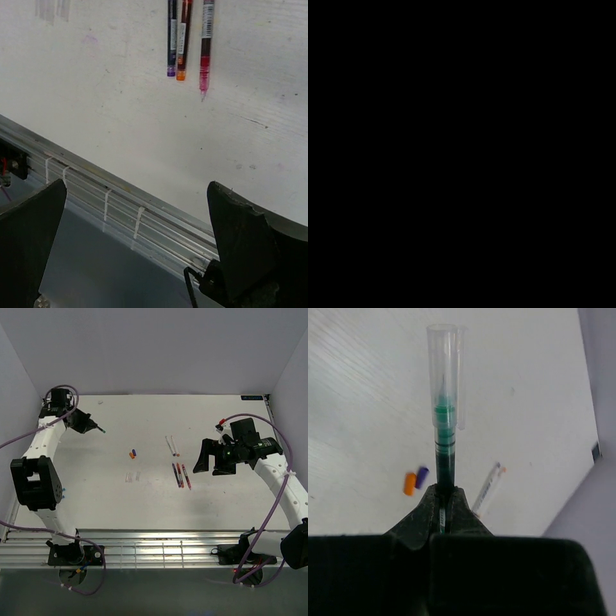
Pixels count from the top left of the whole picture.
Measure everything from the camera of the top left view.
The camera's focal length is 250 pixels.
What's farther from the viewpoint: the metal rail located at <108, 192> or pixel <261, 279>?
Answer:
the metal rail located at <108, 192>
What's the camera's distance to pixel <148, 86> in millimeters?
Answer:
315 millimetres
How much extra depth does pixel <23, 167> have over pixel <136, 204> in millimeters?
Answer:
115 millimetres
